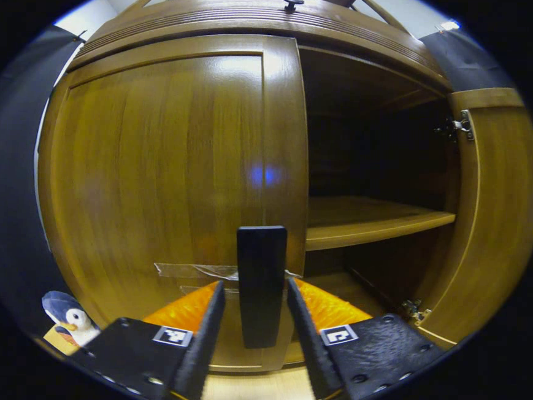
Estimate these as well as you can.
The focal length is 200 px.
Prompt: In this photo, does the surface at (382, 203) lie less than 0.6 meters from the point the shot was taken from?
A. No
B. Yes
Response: B

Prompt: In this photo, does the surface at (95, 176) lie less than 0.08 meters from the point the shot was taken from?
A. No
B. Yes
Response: A

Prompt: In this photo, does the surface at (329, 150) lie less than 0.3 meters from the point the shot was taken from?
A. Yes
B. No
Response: B

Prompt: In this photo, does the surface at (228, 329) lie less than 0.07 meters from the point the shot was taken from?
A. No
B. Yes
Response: A

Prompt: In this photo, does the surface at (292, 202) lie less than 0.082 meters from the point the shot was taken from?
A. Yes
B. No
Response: B

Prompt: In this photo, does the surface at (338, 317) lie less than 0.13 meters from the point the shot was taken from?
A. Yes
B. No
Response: A

